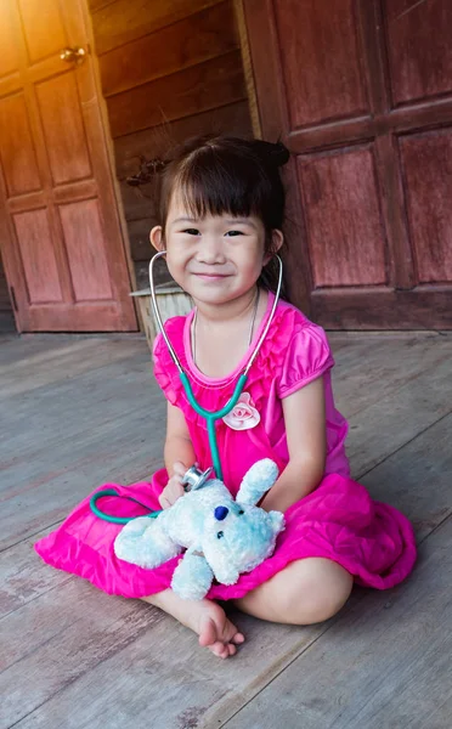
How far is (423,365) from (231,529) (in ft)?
4.96

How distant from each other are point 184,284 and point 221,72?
214 cm

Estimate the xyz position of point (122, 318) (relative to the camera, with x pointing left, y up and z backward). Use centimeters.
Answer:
(54, 24, -404)

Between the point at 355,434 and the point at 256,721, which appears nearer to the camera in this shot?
the point at 256,721

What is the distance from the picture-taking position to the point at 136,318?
3953 millimetres

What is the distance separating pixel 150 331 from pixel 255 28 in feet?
4.23

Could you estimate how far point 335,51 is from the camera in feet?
9.16

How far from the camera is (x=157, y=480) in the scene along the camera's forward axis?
1.51 metres

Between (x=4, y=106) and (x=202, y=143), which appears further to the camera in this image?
(x=4, y=106)

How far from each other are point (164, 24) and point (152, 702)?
2.93 metres

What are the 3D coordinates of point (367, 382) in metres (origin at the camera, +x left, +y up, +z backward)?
(-0.44, -0.05, -2.38)

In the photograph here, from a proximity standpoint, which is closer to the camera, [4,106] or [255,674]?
[255,674]

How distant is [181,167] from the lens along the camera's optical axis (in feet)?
4.08

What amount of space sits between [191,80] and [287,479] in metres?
2.46

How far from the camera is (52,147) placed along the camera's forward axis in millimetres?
4078

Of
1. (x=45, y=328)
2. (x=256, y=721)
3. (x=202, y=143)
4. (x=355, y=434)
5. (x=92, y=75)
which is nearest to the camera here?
(x=256, y=721)

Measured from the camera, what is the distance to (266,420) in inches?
51.1

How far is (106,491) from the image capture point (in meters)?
1.47

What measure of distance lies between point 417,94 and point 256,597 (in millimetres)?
2046

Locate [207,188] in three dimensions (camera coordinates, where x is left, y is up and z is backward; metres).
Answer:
(0.03, 0.27, -1.21)

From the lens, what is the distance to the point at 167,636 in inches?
45.9

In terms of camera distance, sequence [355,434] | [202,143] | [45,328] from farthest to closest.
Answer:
[45,328] → [355,434] → [202,143]

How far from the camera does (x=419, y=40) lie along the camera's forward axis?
2566 millimetres
